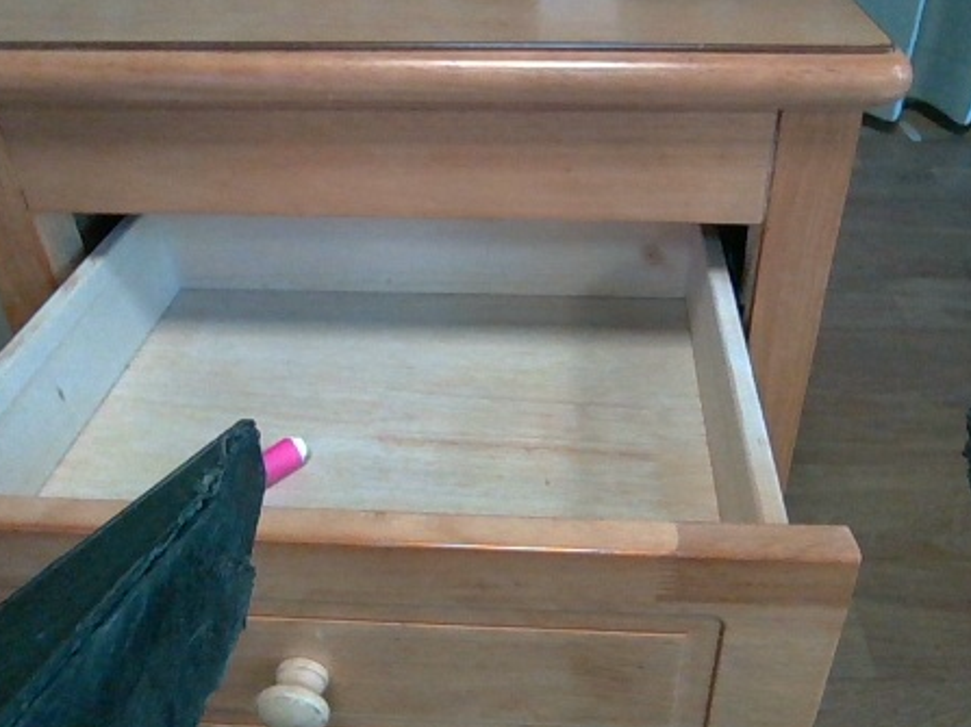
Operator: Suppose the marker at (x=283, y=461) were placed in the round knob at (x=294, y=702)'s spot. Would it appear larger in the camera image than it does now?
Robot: yes
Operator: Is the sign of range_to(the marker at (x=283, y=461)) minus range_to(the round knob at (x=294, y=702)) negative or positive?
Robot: positive
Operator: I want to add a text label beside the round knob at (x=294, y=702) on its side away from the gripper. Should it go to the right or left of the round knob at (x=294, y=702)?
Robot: left
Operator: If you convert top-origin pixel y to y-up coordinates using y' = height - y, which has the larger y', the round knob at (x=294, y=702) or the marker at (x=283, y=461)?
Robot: the marker
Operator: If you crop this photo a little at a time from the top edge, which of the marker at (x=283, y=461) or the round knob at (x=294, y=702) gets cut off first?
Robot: the marker
